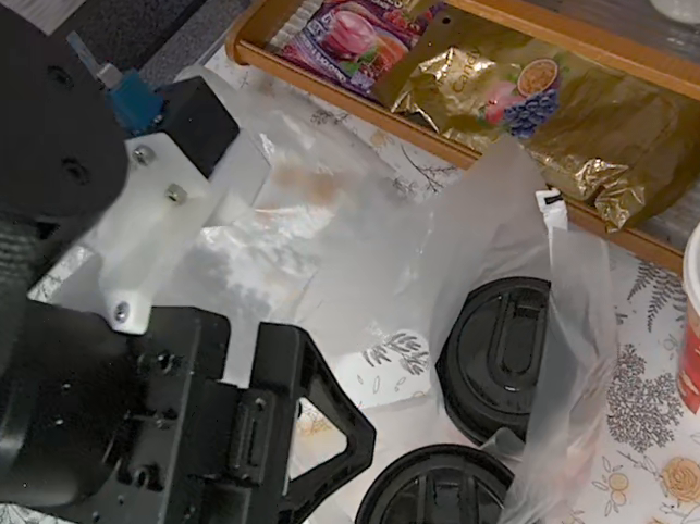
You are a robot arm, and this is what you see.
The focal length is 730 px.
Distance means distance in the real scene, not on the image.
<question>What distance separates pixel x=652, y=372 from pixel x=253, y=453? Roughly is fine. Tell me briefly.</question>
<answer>It comes to 38 cm.</answer>
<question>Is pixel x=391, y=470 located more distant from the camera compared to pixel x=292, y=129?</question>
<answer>Nope</answer>
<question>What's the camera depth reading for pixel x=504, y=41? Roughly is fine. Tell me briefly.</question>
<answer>Depth: 61 cm.</answer>
